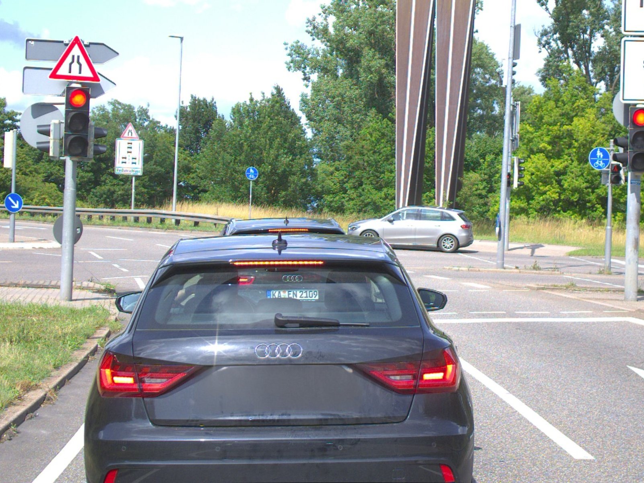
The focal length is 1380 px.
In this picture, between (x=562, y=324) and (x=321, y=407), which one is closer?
(x=321, y=407)

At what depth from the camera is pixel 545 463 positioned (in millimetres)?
8362

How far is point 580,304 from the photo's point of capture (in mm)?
22211

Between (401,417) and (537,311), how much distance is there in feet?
48.9

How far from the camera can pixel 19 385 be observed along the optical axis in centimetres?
1085

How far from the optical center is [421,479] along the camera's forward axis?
571cm

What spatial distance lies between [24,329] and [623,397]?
7116 millimetres

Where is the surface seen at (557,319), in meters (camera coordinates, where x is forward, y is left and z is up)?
(18.92, -3.24, -1.07)

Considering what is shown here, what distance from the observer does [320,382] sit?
5805 millimetres

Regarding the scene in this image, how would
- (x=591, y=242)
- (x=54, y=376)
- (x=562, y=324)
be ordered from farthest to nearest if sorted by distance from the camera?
1. (x=591, y=242)
2. (x=562, y=324)
3. (x=54, y=376)

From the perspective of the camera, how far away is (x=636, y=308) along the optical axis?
21.3m

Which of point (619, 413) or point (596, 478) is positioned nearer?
point (596, 478)

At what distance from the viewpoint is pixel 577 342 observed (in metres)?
16.0

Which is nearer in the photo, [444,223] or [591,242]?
[444,223]

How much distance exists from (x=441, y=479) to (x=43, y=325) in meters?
11.1

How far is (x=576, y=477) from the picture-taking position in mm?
7984

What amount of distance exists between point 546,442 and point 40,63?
582 inches

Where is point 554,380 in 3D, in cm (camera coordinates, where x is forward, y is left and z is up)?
(1238, -209, -125)

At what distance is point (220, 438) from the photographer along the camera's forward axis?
569 centimetres

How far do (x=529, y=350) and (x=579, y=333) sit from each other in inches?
85.2

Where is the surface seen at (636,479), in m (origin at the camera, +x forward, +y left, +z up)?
(7.90, -1.80, -1.36)

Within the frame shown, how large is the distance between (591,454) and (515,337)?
7.94 metres

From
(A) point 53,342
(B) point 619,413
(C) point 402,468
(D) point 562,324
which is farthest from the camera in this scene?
(D) point 562,324
